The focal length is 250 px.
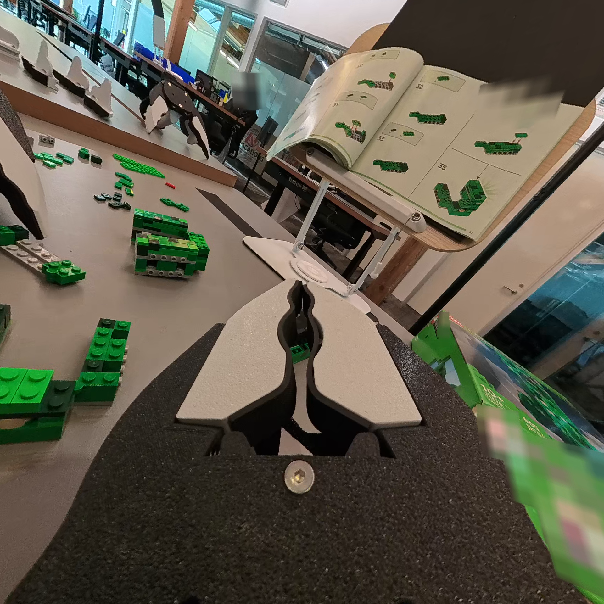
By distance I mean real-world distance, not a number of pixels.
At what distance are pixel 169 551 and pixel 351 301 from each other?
419 mm

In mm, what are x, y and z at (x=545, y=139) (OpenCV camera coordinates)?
(276, -184, 287)

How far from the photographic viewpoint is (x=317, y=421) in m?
0.07

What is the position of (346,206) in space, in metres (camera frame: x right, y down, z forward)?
(0.285, -0.616, 1.635)

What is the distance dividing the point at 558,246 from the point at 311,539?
3917 millimetres

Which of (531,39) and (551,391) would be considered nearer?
(531,39)

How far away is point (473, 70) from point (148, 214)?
433 millimetres

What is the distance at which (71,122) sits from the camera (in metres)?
0.40

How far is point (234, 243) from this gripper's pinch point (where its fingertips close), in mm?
284

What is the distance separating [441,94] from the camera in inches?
13.11

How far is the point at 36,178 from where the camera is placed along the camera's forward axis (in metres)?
0.19

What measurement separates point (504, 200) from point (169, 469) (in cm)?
38.7

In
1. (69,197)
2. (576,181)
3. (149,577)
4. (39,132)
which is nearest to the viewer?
(149,577)

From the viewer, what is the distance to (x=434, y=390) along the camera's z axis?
0.07m

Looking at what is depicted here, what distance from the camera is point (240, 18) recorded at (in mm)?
4920

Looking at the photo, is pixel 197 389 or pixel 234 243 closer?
pixel 197 389

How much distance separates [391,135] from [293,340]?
0.37 meters

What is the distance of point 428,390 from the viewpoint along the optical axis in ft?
0.23

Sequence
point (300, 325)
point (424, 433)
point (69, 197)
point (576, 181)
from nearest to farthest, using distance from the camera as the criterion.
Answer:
point (424, 433)
point (300, 325)
point (69, 197)
point (576, 181)

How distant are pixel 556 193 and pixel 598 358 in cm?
171.4

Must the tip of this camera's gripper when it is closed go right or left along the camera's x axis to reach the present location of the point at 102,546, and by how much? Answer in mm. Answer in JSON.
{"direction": "left", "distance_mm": 32}

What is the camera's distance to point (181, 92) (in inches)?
23.56

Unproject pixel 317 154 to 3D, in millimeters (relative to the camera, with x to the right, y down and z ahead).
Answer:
(23, -218, 376)

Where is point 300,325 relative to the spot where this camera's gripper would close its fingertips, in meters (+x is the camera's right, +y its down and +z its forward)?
(-0.002, 0.031, 0.083)

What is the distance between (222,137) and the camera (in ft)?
10.80

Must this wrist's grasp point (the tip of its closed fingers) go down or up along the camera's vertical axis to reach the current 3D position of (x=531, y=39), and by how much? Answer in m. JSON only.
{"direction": "up", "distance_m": 0.306}

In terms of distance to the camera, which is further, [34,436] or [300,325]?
[300,325]
